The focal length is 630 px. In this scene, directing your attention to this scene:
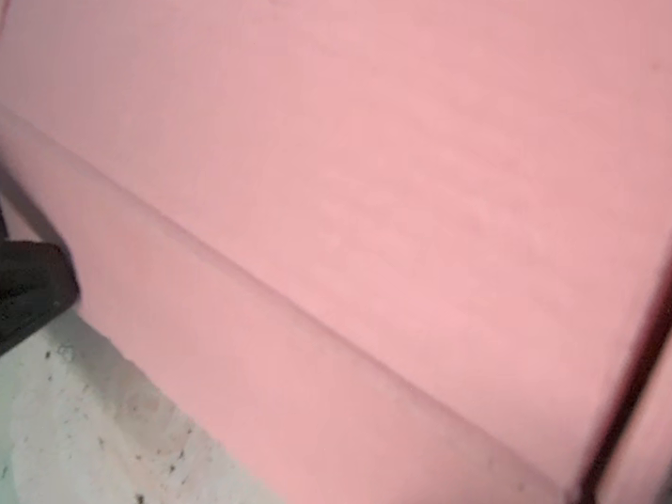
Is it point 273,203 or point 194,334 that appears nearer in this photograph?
point 273,203

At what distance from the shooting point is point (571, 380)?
0.233ft

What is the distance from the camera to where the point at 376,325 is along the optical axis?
90 mm

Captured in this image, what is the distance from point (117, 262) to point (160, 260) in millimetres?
17

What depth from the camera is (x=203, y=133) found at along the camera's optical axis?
113 millimetres

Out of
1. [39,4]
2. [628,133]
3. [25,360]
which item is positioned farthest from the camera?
[25,360]

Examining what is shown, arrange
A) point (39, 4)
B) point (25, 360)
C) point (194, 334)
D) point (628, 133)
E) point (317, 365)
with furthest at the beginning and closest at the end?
1. point (25, 360)
2. point (39, 4)
3. point (194, 334)
4. point (317, 365)
5. point (628, 133)

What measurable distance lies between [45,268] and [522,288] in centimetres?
10.8

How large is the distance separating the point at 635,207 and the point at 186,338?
86mm

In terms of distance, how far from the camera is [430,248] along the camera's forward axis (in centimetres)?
8.4

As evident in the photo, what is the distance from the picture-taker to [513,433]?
0.076 meters

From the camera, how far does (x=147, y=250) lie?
128 millimetres

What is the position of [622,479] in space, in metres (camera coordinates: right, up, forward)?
(0.033, -0.025, 0.069)

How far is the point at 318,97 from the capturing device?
96 mm

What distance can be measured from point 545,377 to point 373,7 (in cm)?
5.3

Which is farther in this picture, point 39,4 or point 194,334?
point 39,4

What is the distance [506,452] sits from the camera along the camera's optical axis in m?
0.077

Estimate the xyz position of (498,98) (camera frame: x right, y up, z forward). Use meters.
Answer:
(0.020, 0.018, 0.076)

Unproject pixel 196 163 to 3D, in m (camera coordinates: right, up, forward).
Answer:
(-0.021, 0.014, 0.114)

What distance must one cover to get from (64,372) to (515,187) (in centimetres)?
16.8

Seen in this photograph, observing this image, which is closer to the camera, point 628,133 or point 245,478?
point 628,133

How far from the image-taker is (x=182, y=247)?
11.8 cm

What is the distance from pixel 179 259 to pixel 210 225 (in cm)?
1.1
